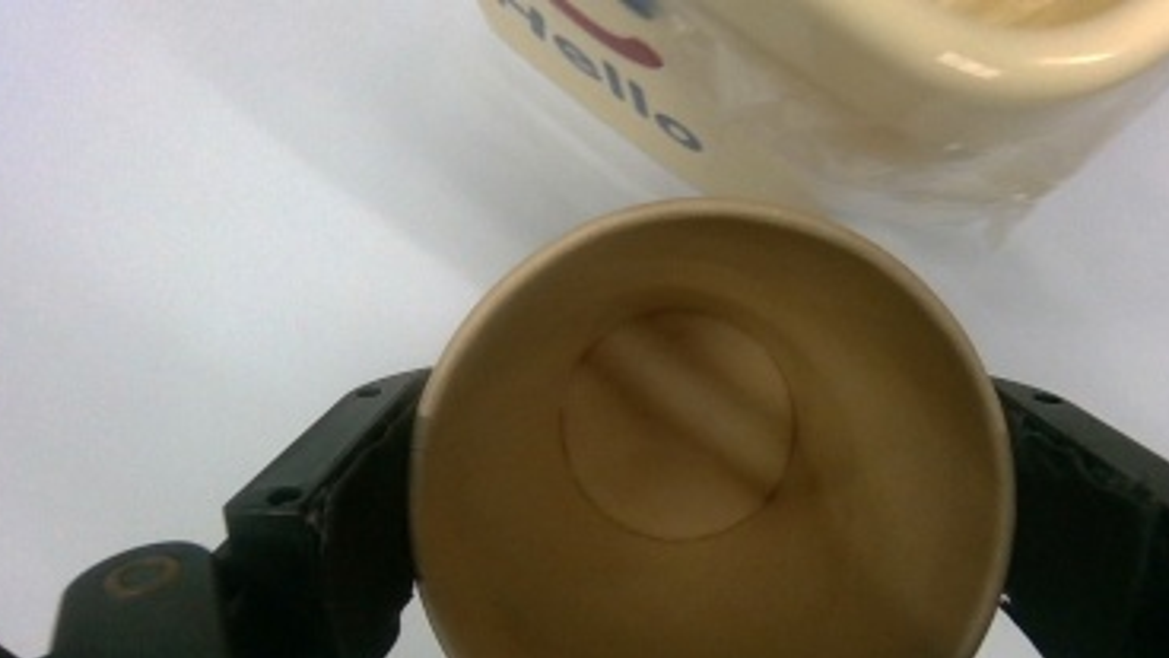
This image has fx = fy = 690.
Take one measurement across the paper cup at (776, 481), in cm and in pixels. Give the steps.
Real size ≈ 6.8 cm
Edges: (414, 481), (1011, 481)
Size in the image = 1011 − 414 = 597 px
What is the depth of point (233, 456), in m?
0.233
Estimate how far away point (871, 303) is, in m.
0.083
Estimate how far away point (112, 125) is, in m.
0.229
